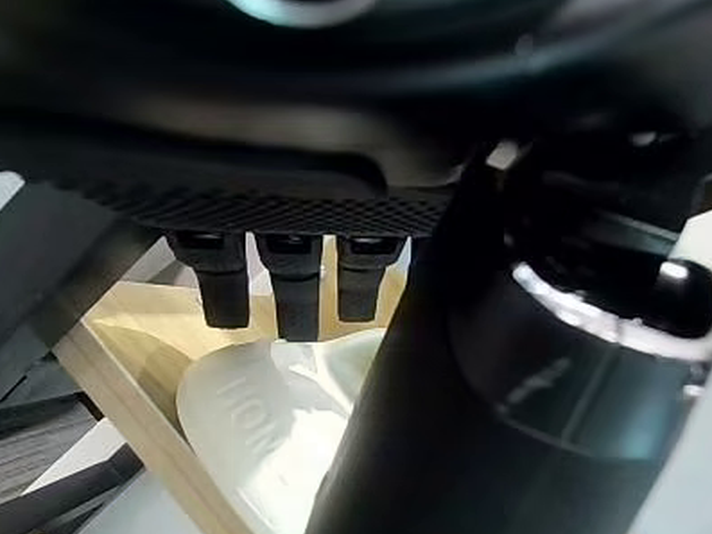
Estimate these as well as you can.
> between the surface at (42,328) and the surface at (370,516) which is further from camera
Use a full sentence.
Ranking the surface at (42,328) and the surface at (370,516) by depth, the farther comes out as the surface at (42,328).
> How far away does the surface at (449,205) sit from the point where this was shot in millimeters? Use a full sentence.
The depth of the surface at (449,205) is 63 mm.
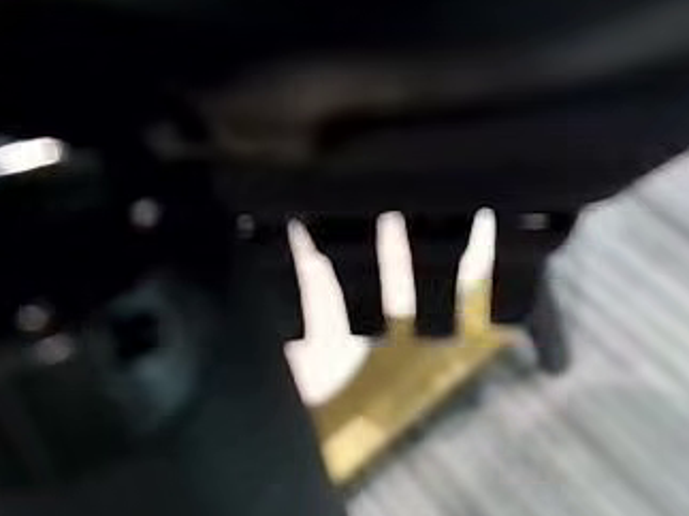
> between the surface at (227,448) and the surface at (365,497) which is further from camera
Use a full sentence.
Ranking the surface at (227,448) and the surface at (365,497) by depth, the farther comes out as the surface at (365,497).
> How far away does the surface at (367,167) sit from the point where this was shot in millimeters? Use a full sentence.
The depth of the surface at (367,167) is 62 mm.
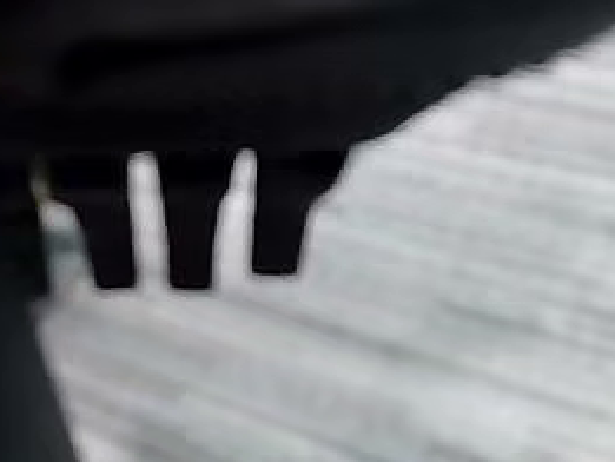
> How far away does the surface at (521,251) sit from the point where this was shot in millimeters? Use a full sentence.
The depth of the surface at (521,251) is 565 mm.
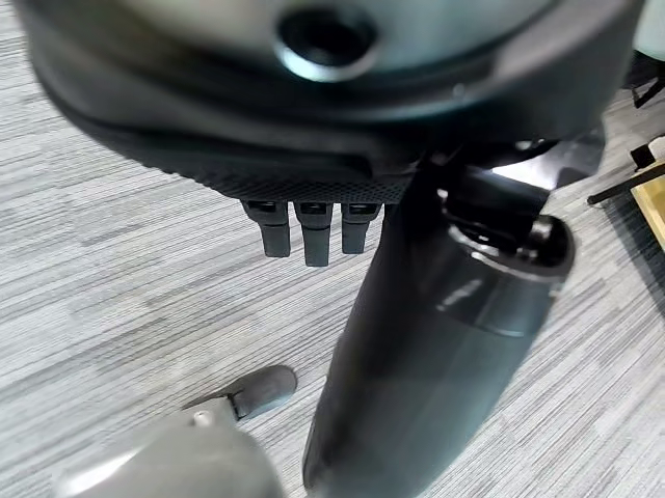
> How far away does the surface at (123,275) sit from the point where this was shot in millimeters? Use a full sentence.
The depth of the surface at (123,275) is 512 mm.
